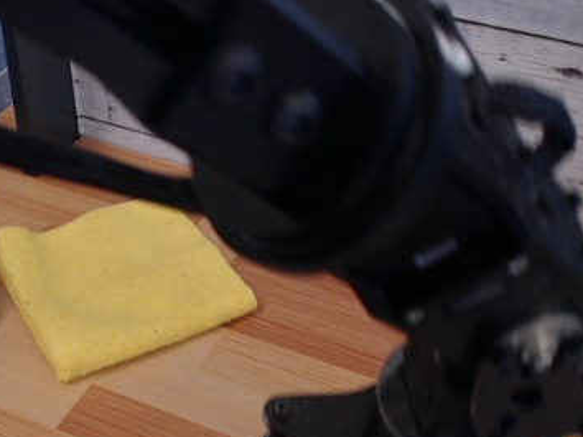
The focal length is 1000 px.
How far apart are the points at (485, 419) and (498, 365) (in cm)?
2.9
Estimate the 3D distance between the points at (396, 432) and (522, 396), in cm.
3.8
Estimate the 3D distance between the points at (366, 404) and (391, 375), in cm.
4.7
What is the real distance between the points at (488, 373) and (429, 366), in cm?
4.1
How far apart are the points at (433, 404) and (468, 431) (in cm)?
1.4
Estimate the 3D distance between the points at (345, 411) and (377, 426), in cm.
1.1
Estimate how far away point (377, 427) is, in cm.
31.8
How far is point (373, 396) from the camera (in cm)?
32.3
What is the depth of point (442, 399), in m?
0.25
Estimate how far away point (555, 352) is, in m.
0.21
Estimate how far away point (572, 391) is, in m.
0.23
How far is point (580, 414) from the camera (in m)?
0.24
